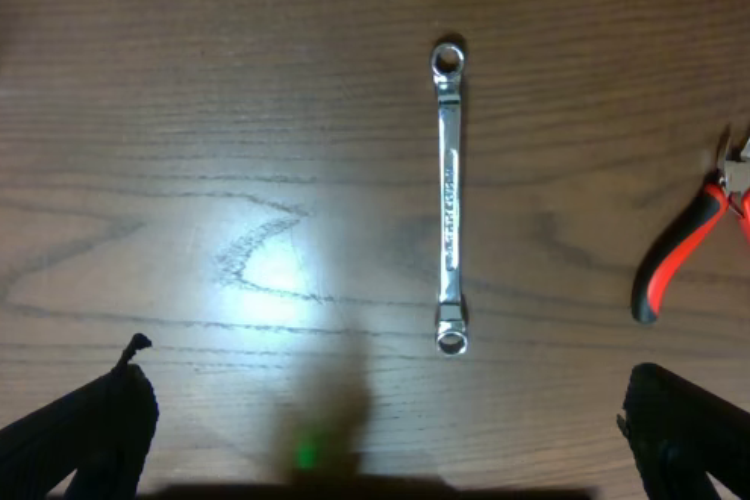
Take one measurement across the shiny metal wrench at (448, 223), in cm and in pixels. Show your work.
Real span ≈ 16.5 cm
Edge pixels: (447, 43), (450, 355)
Span in the image = √((450 - 447)² + (355 - 43)²) = 312 px
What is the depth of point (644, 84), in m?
0.234
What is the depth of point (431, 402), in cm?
30.3
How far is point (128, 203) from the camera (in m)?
0.258
